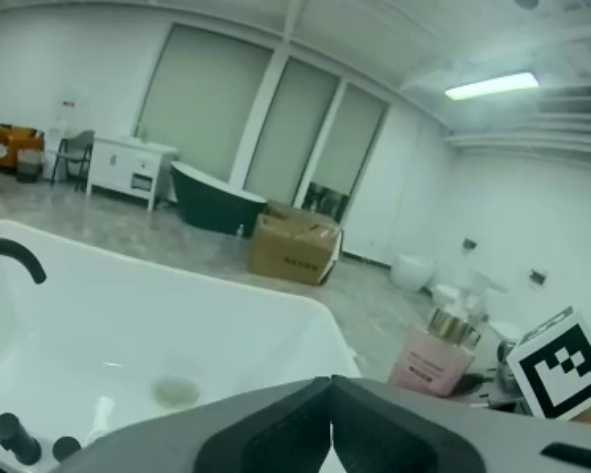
The spot at 402,165 and the spot at 179,176: which one is nearer to the camera? The spot at 179,176.
distance camera the spot at 185,166
Use meters. Around 3.15 m.
How distant is the spot at 331,111 from the spot at 185,166 (meters)? Around 2.27 m.
Is the camera more than 5 m away from the spot at 410,203? True or false? False.
